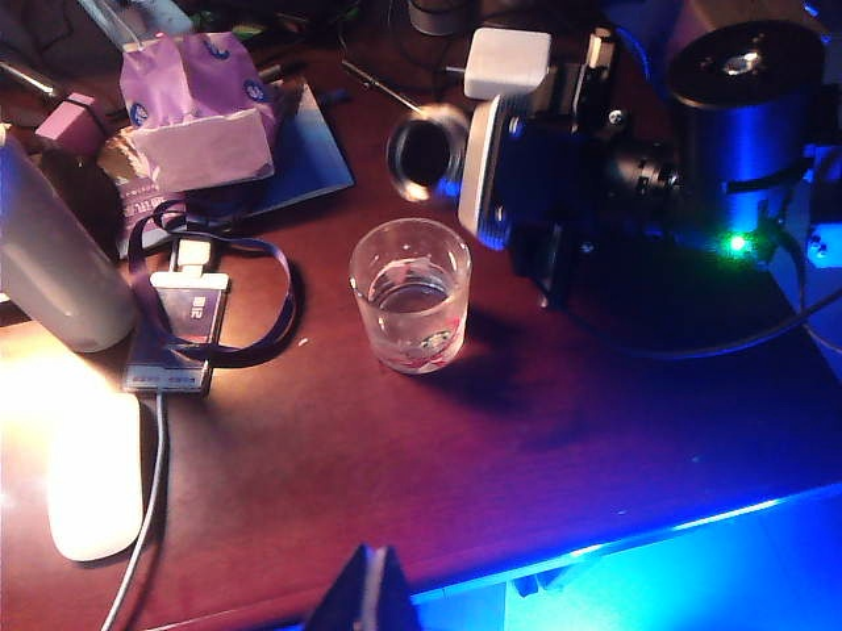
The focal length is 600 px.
Q: To turn away from the lanyard at pixel (186,322), should the wrist camera pan right or left?
A: right
Q: Dragging the purple packet at pixel (199,111) to the left in the image: toward the centre or away from the centre?
A: away from the centre
Q: If I push the white mouse at pixel (92,480) from its right side, will it move away from the centre or toward the centre of the photo?
A: away from the centre
Q: A person stands opposite the camera, facing it. Is 'reach left from the cup at pixel (411,296)' the right advice for getting the white mouse at pixel (92,480)?
A: no
Q: A caption banner slides in from one edge of the photo. From which edge, bottom or top, must it come to cover the purple packet at pixel (199,111) before the lanyard at pixel (186,322)?
A: top
Q: A list of the two items meant to run from right to left was accidentally written left to right. Which item heads that mistaken list, the lanyard at pixel (186,322) or the cup at pixel (411,296)?
A: the lanyard
